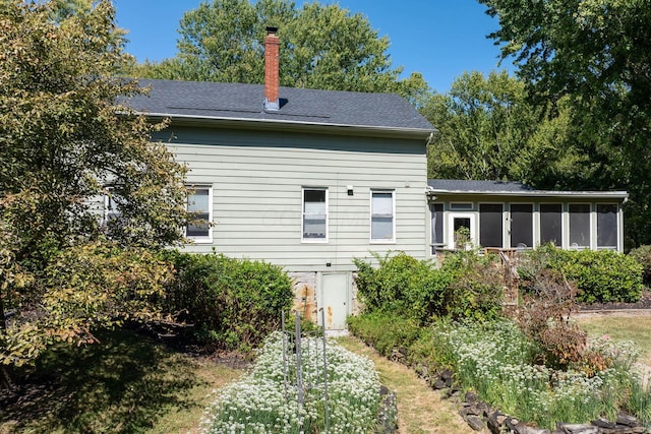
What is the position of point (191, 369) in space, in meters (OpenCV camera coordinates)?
(-2.29, 2.61, 7.04)

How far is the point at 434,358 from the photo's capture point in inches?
279

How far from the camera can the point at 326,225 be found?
11.5m

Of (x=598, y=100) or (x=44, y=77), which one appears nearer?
(x=44, y=77)

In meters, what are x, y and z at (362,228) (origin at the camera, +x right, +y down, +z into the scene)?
(1.05, 0.32, 11.66)

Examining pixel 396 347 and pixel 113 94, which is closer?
pixel 113 94

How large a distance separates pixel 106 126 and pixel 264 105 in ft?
23.8

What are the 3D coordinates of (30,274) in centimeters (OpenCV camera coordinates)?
(-287, 56, 401)

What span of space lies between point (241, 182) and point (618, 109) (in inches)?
531

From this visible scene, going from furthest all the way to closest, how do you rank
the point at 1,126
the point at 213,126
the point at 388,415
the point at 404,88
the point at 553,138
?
the point at 404,88, the point at 553,138, the point at 213,126, the point at 388,415, the point at 1,126

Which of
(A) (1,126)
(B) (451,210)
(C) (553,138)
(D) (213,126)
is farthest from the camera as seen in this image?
(C) (553,138)

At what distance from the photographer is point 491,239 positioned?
15039mm

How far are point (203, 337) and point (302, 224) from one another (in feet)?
14.5

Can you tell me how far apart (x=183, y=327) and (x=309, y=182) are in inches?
198

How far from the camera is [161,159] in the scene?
584 centimetres

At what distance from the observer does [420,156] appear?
12.1 metres

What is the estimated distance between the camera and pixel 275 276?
8422mm

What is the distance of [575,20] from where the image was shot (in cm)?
1288

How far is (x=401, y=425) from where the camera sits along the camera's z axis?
5.50 meters

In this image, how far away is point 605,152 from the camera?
21641mm

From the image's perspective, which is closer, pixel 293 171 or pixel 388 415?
pixel 388 415

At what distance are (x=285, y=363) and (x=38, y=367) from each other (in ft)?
13.3

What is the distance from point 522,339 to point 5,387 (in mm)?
7764
